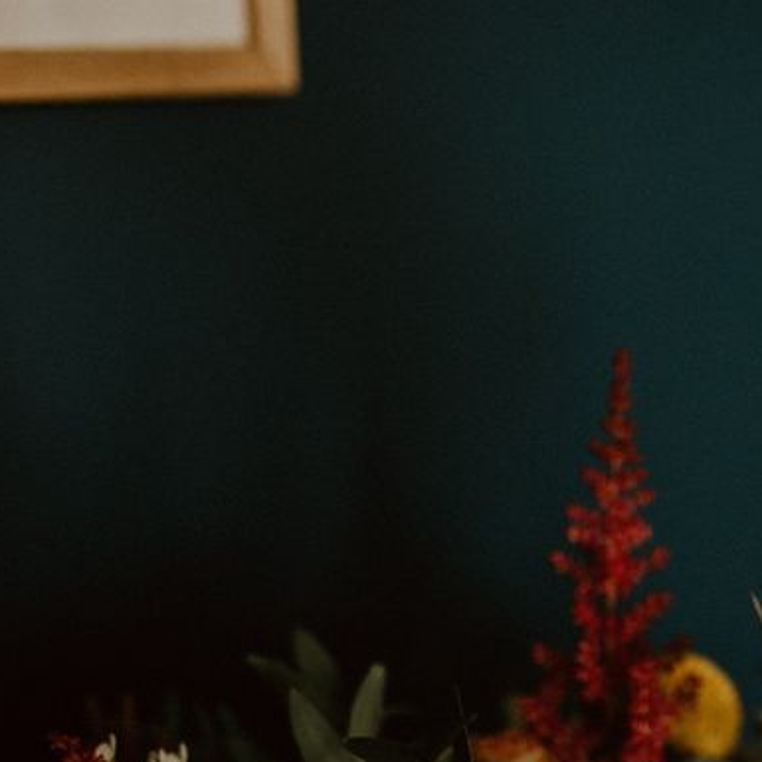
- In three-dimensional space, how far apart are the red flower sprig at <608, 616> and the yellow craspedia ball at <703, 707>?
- about 0.063 m
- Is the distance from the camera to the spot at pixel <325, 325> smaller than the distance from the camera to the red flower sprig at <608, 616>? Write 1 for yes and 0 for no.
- 0
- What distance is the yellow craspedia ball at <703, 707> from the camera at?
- about 0.513 m
